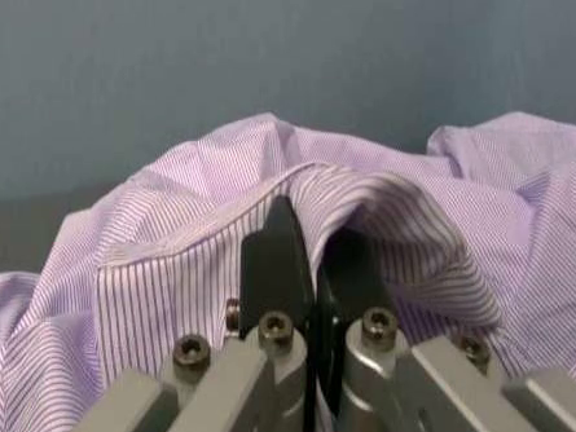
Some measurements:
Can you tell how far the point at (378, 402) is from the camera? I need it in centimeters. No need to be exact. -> 9 cm
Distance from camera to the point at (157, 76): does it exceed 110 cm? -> nope
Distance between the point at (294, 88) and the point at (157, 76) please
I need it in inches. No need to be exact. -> 8 in
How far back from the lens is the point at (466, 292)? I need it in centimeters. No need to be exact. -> 15 cm
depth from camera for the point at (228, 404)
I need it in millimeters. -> 71 mm
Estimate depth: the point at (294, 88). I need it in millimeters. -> 608 mm
